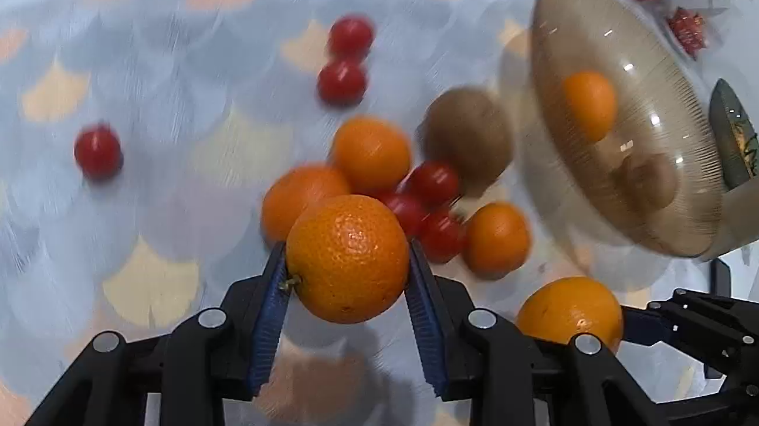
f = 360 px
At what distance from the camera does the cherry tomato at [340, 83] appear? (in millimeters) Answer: 212mm
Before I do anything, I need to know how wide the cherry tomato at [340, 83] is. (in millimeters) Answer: 30mm
